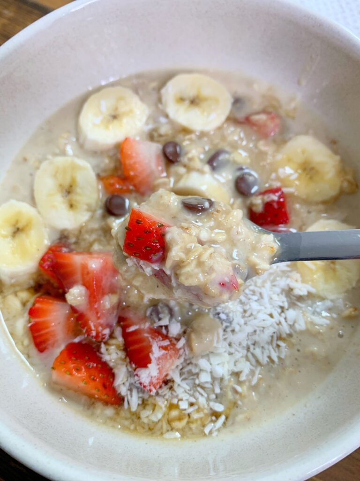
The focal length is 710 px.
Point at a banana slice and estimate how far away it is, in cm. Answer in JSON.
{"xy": [66, 191], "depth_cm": 27.7}
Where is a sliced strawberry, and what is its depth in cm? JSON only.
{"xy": [94, 289], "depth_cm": 25.7}
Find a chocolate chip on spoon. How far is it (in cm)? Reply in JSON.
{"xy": [197, 204], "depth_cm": 23.3}
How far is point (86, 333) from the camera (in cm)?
25.9
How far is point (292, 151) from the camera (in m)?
0.286
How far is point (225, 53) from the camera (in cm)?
29.3
